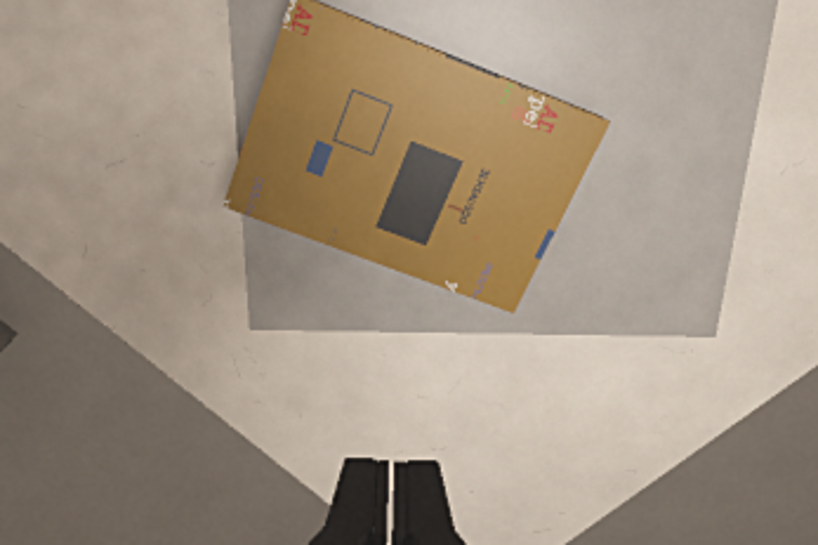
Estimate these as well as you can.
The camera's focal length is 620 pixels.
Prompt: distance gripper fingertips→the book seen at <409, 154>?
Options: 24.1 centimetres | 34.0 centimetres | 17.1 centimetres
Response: 24.1 centimetres

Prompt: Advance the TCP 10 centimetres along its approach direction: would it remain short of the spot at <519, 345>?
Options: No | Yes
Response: Yes

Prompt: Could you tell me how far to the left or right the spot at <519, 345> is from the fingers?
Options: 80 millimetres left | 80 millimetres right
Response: 80 millimetres right

